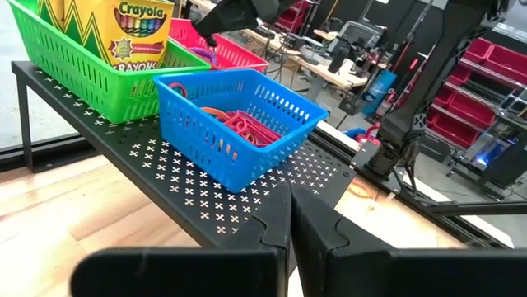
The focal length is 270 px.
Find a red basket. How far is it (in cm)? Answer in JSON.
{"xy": [465, 107], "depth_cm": 348.5}
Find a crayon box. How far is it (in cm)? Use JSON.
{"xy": [119, 28], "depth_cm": 22.5}
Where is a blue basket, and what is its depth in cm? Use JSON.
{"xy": [229, 90], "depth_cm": 30.5}
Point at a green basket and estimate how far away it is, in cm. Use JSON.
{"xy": [118, 91], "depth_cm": 20.7}
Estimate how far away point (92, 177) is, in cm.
34.7
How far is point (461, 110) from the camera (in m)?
3.509
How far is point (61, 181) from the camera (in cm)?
32.7
